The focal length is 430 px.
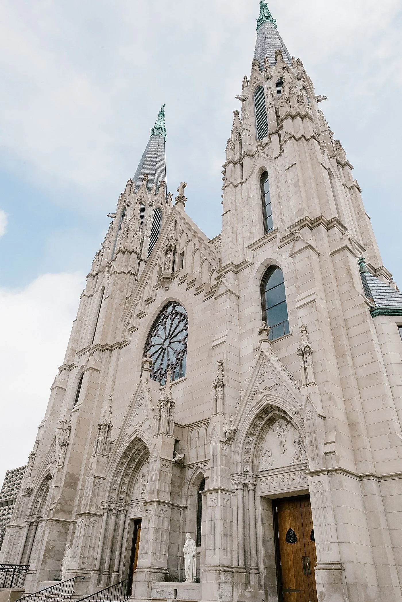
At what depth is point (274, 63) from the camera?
2722cm

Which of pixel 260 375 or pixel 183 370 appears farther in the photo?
pixel 183 370

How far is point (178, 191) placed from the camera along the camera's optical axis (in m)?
27.2

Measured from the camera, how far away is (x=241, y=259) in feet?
60.5

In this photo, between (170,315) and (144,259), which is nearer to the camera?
(170,315)

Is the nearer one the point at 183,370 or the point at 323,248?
the point at 323,248

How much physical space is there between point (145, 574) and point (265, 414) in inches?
240

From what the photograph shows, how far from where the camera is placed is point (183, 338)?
20250 millimetres

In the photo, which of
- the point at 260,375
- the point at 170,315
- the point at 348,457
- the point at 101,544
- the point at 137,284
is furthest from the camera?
the point at 137,284

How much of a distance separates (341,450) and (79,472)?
46.0 ft

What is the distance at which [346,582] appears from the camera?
31.0ft

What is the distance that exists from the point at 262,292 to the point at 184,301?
206 inches

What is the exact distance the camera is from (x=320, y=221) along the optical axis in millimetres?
15695

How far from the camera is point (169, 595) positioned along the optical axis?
12.4 m

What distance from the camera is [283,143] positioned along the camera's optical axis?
758 inches

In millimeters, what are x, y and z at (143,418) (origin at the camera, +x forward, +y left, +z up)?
(17516, 2308, -4738)

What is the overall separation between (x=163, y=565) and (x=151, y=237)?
2337 centimetres

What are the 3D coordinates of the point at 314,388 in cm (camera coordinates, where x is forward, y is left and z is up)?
(1175, -306, -236)

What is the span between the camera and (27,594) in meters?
17.3

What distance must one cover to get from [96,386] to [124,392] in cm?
226

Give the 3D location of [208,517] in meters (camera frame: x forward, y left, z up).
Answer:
(12.80, -0.22, -6.38)

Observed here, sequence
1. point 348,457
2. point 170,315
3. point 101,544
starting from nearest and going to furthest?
point 348,457
point 101,544
point 170,315

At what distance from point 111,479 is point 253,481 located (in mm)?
7284
